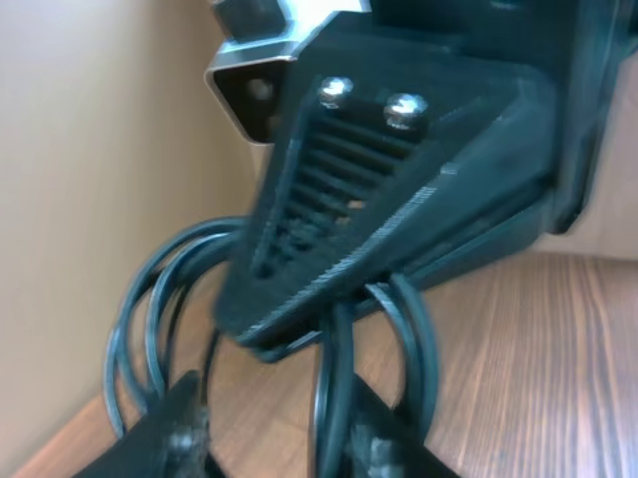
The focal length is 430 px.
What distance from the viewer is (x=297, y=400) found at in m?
0.58

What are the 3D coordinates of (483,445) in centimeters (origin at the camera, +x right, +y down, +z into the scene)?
(18.1, 23.0, 49.5)

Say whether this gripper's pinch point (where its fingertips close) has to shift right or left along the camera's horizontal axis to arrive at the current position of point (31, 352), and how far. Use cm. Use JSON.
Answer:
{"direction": "left", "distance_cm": 38.9}

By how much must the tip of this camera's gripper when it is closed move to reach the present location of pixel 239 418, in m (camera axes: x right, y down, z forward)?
(-0.097, 0.208, 0.475)

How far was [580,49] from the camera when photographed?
8.3cm

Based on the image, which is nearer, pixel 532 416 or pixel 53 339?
pixel 532 416

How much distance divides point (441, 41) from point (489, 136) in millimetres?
25

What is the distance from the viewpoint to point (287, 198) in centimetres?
10.7

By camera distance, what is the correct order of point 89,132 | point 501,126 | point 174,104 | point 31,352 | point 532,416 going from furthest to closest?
1. point 174,104
2. point 89,132
3. point 31,352
4. point 532,416
5. point 501,126

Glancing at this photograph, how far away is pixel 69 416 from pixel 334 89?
0.70 m

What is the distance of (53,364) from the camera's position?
58.9 cm

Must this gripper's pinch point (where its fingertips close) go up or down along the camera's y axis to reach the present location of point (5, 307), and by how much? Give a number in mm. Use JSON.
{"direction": "down", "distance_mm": 56}

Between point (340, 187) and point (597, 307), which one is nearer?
point (340, 187)

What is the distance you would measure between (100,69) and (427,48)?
668 millimetres

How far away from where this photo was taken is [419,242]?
9.3 cm

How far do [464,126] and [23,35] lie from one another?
0.64 meters

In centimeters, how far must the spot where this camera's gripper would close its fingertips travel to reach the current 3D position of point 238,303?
2.1

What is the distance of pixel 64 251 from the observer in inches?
23.32

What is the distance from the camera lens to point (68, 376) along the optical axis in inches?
24.09

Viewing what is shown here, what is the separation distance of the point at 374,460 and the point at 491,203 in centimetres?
5.9

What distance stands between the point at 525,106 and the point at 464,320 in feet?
2.10

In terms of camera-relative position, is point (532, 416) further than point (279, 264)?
Yes

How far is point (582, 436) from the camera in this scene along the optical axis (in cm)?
49.4

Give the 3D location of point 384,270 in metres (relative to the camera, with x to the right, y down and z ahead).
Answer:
(0.014, 0.007, 0.096)

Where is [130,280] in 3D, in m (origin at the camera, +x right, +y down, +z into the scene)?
(-0.321, 0.071, 0.706)

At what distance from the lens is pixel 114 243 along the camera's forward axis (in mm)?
671

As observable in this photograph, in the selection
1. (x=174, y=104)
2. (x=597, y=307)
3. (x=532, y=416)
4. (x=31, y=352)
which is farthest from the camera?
(x=174, y=104)
